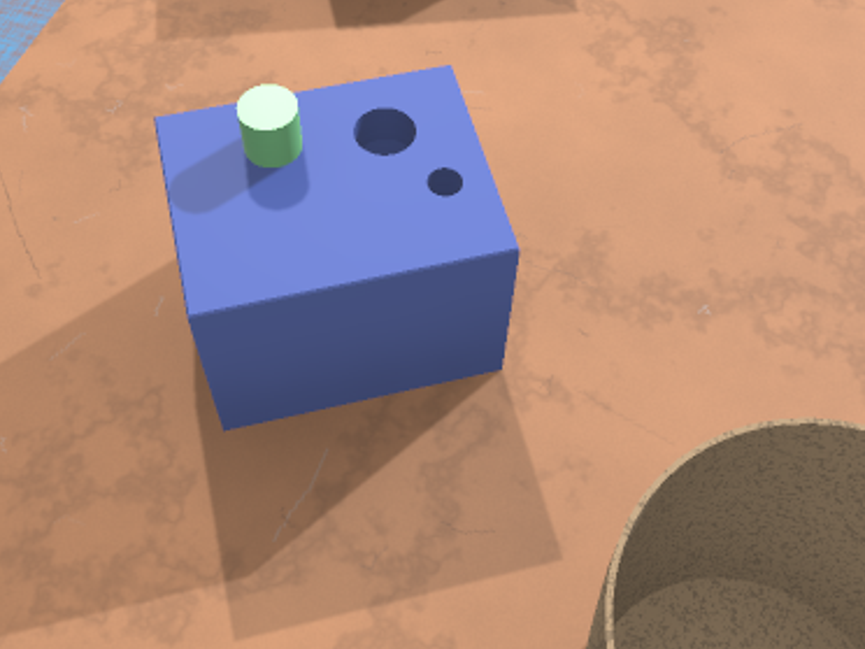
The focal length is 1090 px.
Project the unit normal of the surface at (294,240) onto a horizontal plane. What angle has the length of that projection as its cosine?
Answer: 90°.
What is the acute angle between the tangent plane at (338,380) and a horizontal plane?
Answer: 90°.
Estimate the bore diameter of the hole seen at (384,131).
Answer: 1.5 cm.
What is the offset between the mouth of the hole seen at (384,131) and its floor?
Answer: 1.1 cm.
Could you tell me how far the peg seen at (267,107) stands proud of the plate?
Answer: 1.3 cm.
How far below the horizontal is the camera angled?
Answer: 58°.
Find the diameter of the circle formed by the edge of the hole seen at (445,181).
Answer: 0.8 cm.
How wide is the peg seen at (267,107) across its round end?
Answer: 1.4 cm.
